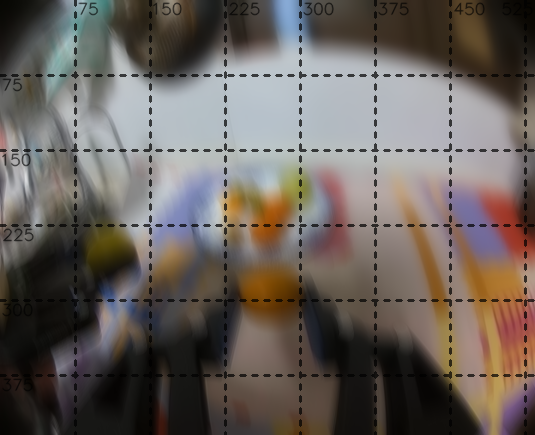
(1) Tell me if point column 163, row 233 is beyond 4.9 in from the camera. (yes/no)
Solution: Yes
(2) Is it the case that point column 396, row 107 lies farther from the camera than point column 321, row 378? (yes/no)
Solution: Yes
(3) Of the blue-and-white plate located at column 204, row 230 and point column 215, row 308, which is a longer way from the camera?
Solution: The blue-and-white plate located at column 204, row 230 is the more distant one.
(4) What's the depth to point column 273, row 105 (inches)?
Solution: I'd say 12.4 in.
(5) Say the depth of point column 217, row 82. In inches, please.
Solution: Somewhere near 11.6 in.
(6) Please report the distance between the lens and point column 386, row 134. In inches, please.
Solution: That's 11.8 in.
